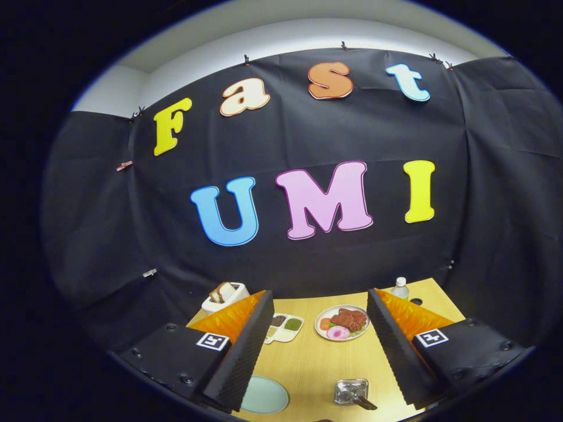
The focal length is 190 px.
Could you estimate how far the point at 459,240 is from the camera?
0.655 m

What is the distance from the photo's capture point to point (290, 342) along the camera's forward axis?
0.519 metres

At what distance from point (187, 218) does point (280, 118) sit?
26.80 inches

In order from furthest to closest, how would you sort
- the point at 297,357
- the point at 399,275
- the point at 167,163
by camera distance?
the point at 167,163, the point at 399,275, the point at 297,357

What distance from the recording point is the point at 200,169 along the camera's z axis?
0.824m

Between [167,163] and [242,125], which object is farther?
[167,163]

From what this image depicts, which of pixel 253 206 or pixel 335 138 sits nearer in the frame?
pixel 335 138

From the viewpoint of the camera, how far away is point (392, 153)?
0.653 metres

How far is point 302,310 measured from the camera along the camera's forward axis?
27.70 inches

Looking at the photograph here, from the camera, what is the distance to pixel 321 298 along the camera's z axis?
0.764m

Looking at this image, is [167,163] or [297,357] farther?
[167,163]

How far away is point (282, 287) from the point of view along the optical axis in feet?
2.787

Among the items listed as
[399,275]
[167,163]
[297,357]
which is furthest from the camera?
[167,163]

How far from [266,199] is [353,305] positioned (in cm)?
60.9

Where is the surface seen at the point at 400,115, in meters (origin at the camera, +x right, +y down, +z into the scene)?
(0.481, -0.491, 0.611)

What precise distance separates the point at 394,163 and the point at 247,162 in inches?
23.85

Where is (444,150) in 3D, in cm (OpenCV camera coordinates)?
(71.0, -33.6, 59.1)

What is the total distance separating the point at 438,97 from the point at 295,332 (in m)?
1.352

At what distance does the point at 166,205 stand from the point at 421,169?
1.240 m

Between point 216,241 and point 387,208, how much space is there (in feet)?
2.557

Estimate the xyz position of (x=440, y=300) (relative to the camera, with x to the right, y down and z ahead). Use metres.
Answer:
(0.562, 0.382, 0.446)

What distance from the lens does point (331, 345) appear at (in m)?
0.457

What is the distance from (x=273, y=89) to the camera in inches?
27.39
